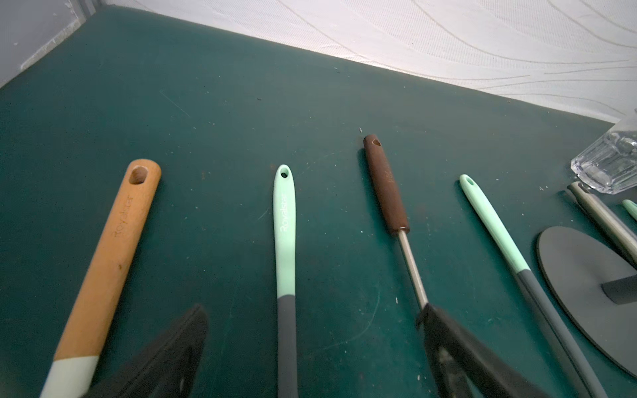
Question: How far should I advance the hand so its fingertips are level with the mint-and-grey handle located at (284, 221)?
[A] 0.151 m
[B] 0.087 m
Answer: B

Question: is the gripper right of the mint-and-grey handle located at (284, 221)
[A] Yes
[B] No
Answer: A

